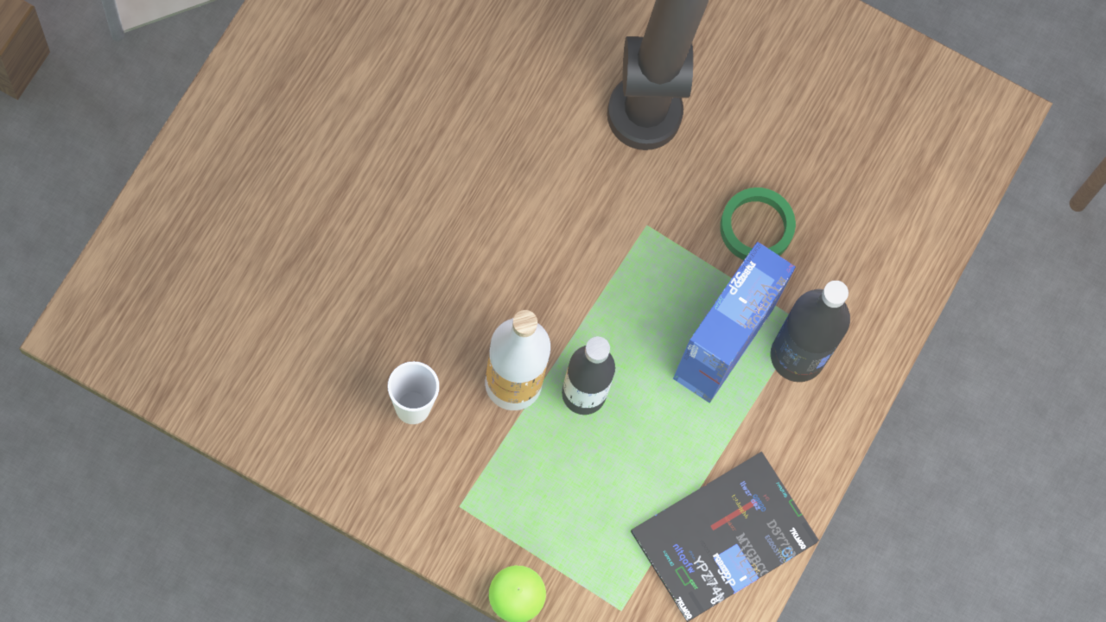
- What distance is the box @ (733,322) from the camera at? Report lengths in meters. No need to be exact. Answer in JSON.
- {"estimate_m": 3.2}
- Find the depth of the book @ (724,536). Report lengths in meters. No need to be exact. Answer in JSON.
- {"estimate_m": 3.3}
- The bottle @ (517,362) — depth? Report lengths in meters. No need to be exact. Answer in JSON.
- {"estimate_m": 3.2}
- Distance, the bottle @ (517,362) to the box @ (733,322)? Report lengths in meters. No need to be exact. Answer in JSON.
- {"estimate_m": 0.3}
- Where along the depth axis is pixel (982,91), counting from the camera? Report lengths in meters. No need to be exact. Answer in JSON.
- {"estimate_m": 3.5}
